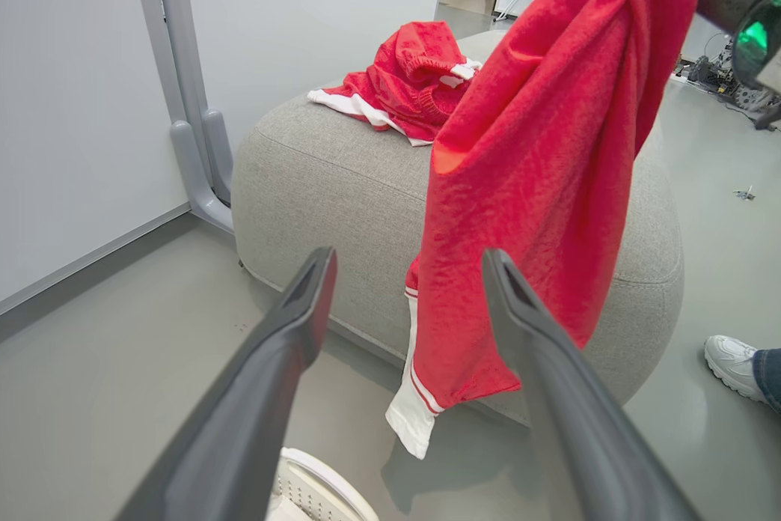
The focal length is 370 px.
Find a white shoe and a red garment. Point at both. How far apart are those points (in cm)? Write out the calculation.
White shoe: pixel (729, 353), depth ≈ 63.7 cm
Red garment: pixel (538, 141), depth ≈ 19.2 cm
Gap in the image plane ≈ 58.4 cm
Depth gap = 63.7 - 19.2 = 44.5 cm
Distance = √(gap in the image plane² + depth gap²) = √(58.4² + 44.5²) = 73.4 cm
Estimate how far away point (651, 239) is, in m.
0.355
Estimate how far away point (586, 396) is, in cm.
6.1
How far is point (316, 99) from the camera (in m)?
0.467
